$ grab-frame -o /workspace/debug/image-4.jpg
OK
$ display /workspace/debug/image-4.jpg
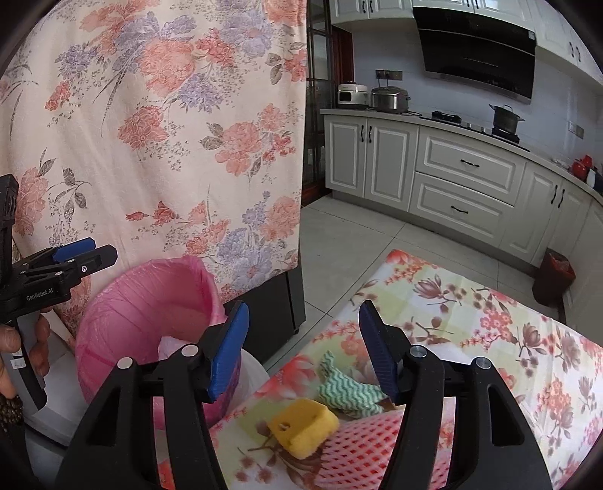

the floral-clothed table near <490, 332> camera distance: 24.7 centimeters.
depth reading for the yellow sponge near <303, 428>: 14.8 centimeters.
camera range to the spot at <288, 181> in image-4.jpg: 55.4 centimeters.
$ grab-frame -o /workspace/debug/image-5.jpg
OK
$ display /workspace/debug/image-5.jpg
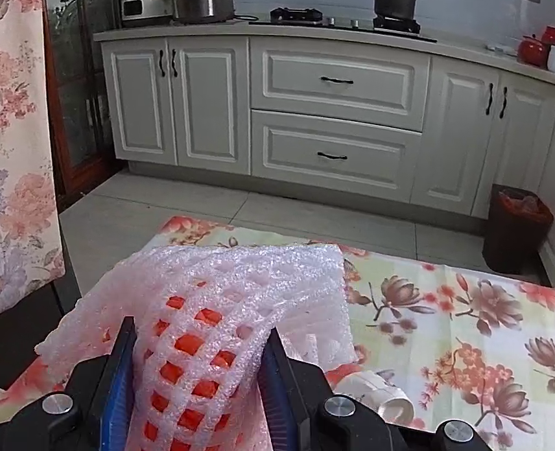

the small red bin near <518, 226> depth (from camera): 133.6 centimeters.
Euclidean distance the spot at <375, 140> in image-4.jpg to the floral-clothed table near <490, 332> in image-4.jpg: 151.0 centimeters.
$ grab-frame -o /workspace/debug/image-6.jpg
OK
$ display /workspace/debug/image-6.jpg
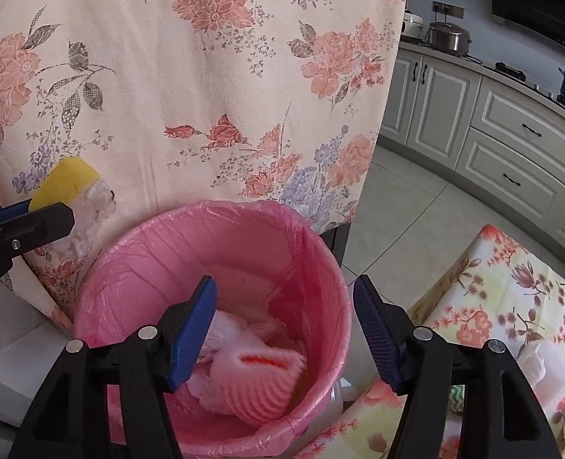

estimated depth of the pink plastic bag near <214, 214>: 27.5 centimeters.
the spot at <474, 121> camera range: 112.1 centimeters.
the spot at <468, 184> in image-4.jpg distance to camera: 114.5 centimeters.
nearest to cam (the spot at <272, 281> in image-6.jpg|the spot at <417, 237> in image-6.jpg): The spot at <272, 281> in image-6.jpg.
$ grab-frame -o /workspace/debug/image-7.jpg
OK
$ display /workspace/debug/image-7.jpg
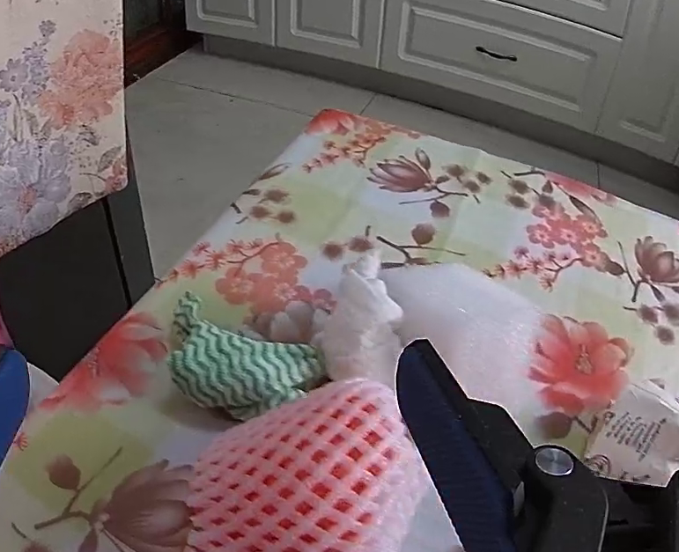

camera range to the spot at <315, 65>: 176.4 centimeters.
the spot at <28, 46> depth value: 45.1 centimeters.
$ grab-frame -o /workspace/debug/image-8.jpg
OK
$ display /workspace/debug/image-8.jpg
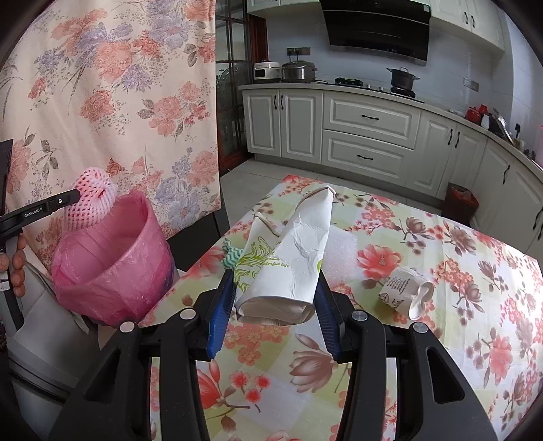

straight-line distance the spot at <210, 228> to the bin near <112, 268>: 57.7 centimeters.
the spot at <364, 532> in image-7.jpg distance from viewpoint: 17.6 centimeters.
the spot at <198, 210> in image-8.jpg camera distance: 66.5 centimeters.
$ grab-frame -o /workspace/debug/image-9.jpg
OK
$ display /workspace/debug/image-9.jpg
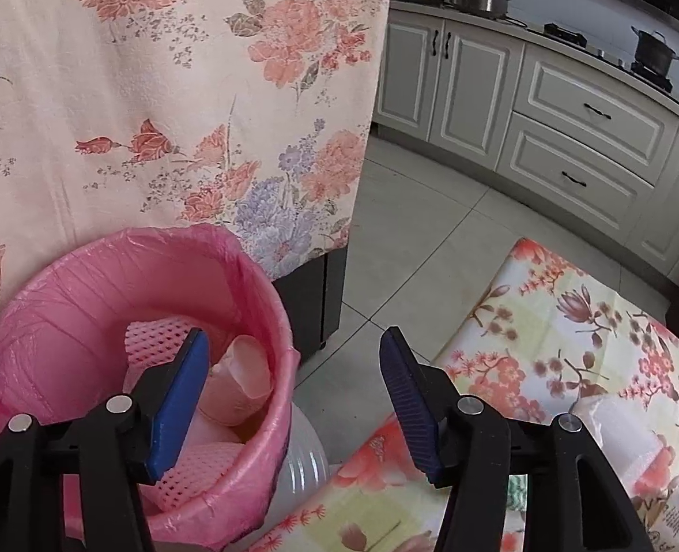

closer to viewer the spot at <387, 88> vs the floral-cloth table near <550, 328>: The floral-cloth table near <550, 328>.
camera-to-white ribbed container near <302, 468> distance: 33.5 centimeters.
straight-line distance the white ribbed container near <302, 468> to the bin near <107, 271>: 27.4 centimeters.
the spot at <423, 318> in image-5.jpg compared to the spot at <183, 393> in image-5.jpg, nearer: The spot at <183, 393> in image-5.jpg.
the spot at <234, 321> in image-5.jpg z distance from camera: 10.3 centimeters.
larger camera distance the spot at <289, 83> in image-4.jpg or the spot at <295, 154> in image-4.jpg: The spot at <295, 154> in image-4.jpg.
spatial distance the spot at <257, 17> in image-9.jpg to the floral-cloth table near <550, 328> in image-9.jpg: 43.4 centimeters.
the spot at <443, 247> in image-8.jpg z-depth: 29.1 centimeters.
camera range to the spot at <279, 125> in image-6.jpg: 34.0 centimeters.
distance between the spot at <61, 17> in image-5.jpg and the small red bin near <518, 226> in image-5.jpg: 228.4 centimeters.
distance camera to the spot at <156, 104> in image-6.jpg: 23.0 centimeters.
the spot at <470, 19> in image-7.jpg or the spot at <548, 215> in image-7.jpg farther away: The spot at <470, 19> in image-7.jpg.
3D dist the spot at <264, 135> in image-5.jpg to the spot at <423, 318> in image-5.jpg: 142.0 centimeters.
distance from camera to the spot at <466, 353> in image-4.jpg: 23.3 centimeters.
